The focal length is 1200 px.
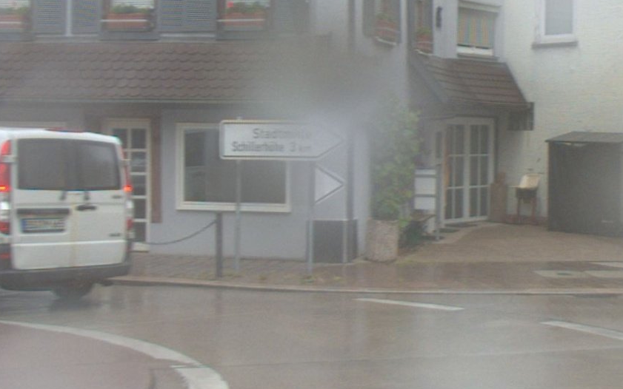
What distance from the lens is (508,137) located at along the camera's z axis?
25.2 meters

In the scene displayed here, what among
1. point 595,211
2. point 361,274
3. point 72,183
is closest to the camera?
point 72,183

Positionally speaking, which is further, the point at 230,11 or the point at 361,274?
the point at 230,11

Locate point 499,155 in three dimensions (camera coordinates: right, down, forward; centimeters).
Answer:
(399, -79, 2524)

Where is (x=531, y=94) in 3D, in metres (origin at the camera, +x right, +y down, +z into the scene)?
(4.58, -1.99, 24.64)

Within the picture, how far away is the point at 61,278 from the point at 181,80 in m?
4.44

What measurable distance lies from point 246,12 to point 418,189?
492 cm

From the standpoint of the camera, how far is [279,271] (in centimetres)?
1808

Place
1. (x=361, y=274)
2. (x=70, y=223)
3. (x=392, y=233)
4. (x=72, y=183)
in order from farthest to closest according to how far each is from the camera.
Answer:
(x=392, y=233), (x=361, y=274), (x=72, y=183), (x=70, y=223)

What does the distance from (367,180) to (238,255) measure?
87.7 inches

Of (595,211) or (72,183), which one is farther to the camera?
(595,211)

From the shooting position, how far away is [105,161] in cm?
1384

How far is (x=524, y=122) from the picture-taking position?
81.7 ft

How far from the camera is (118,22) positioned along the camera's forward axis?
18.6 meters

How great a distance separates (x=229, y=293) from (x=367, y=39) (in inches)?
166

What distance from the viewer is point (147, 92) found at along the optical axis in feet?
53.1

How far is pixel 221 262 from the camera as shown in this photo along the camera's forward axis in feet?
53.4

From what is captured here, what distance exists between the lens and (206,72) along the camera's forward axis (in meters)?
16.2

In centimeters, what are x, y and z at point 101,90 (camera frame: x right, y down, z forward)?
(-306, -147, 1808)

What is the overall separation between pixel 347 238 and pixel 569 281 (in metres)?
3.65

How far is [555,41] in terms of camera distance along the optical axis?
24098mm

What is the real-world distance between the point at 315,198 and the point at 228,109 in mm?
2820

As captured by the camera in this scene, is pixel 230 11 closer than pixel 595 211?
Yes
